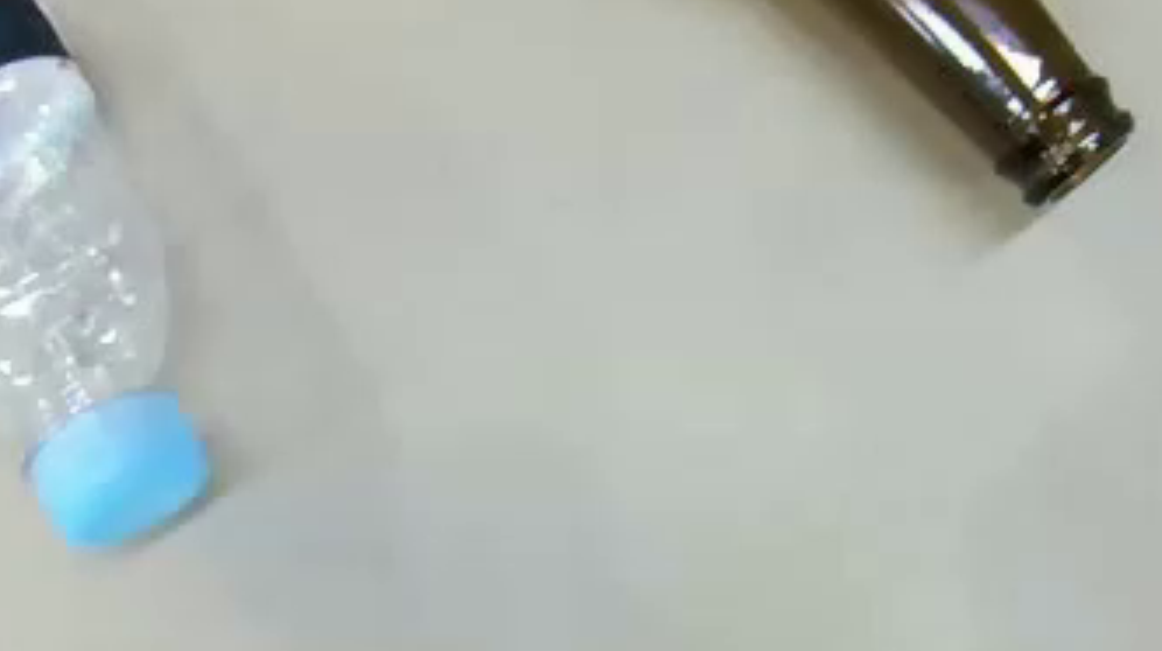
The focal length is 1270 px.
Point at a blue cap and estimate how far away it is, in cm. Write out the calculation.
Pixel: (120, 467)
Edges: (46, 506), (193, 432)
Size in the image = √((193 − 46)² + (506 − 432)²) = 165 px
Actual size ≈ 3.1 cm
Distance = focal length × actual size / size in the image = 1270 × 3.1 / 165 = 23.9 cm
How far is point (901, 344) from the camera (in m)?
0.238
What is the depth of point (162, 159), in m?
0.266
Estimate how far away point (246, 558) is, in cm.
25.5
